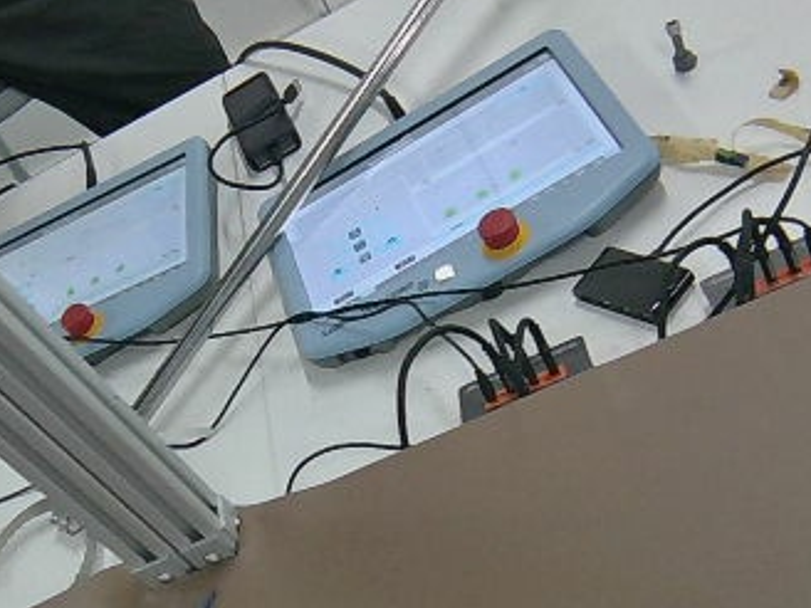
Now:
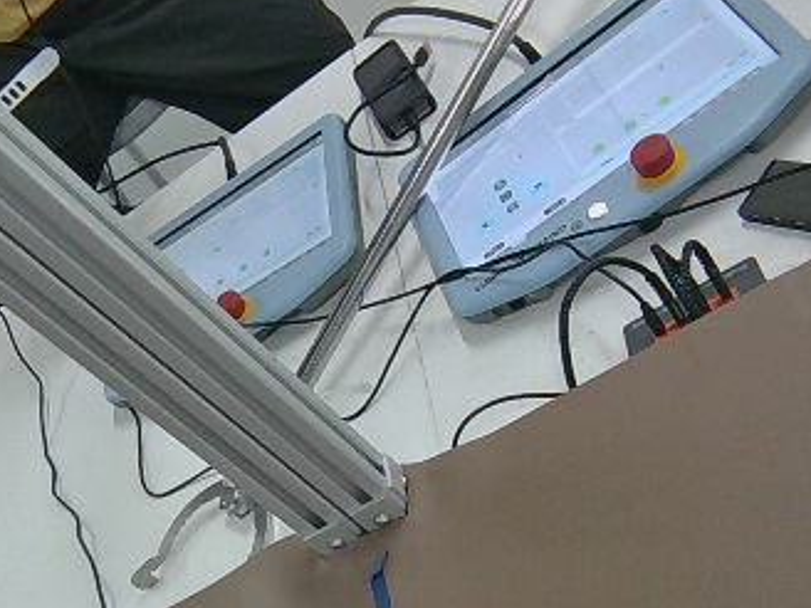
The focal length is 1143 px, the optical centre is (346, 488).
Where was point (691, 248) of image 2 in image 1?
[525, 324]
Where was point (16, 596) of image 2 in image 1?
out of view
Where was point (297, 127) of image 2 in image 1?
[162, 145]
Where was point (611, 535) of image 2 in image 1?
[428, 595]
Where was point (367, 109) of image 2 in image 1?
[233, 139]
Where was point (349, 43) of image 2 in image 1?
[223, 64]
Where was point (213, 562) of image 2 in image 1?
[40, 579]
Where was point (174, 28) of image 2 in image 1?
[45, 22]
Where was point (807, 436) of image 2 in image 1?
[611, 520]
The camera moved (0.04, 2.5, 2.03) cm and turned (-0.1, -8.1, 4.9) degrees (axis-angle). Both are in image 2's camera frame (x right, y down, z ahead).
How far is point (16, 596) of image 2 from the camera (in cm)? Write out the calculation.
Same point in image 1: out of view, so can't triangulate
Depth by eye: about 106.6 cm
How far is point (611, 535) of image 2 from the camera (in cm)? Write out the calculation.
Same point in image 1: (428, 595)
Lens distortion: small
Corrected for the turn = (428, 595) rotated by (0.1, 8.1, -4.9) degrees = (602, 581)
Shift in y = 581 - 535 = 46 px
Pixels from centre = 581 - 488 = 93 px
Depth = (focal length * move down - pixels from centre * move ahead) / shift = (1143 * 2.5 - 93 * 2.03) / 46 = (2857.5 - 188.79) / 46 = 2668.71 / 46 = 58.0 cm
